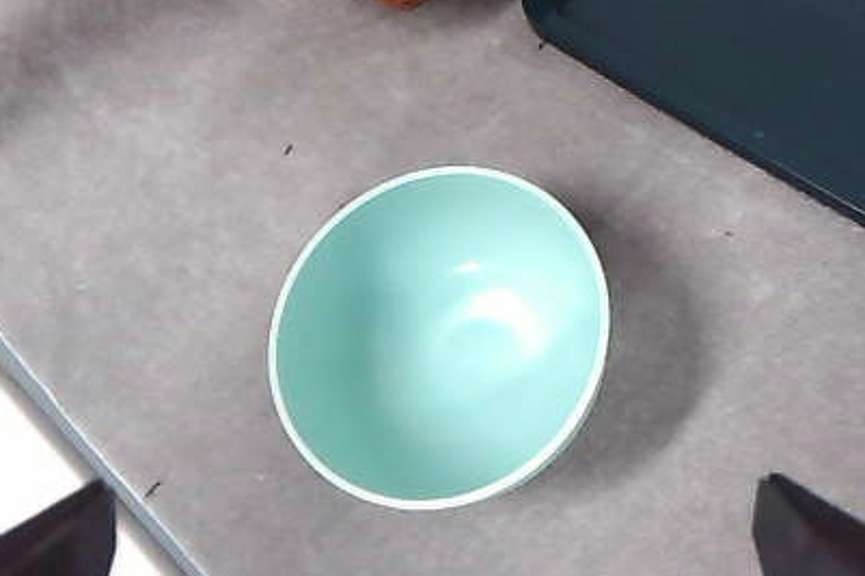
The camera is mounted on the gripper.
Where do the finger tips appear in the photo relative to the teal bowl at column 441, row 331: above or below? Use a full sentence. The finger tips appear below the teal bowl at column 441, row 331 in the photo.
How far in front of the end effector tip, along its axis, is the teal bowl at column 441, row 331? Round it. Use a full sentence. Along the gripper's pointing direction, the teal bowl at column 441, row 331 lies ahead of the fingertips by 24 cm.
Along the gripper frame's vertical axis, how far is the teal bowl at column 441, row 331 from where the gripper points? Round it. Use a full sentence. For the arm to point straight at the teal bowl at column 441, row 331, its up/down shift in the end effector's frame is 8 cm down.
